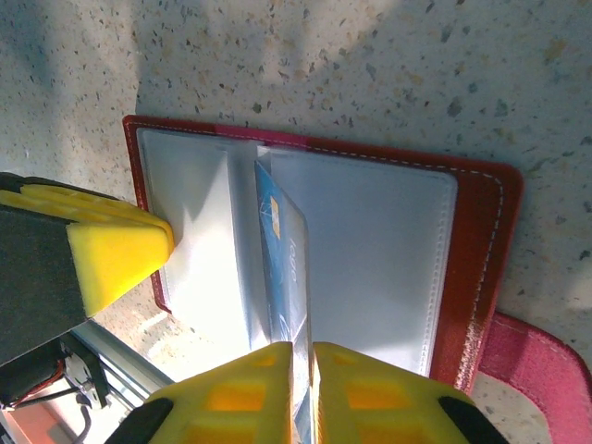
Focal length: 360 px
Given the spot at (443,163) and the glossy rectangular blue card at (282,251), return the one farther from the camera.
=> the glossy rectangular blue card at (282,251)
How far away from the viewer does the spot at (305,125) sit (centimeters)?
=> 11.2 centimeters
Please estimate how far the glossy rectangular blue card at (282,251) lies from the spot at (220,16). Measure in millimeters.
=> 78 millimeters
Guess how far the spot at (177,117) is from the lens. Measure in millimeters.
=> 147 millimeters
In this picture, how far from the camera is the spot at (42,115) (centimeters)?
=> 22.2 centimeters
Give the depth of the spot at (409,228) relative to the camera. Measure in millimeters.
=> 93 millimeters
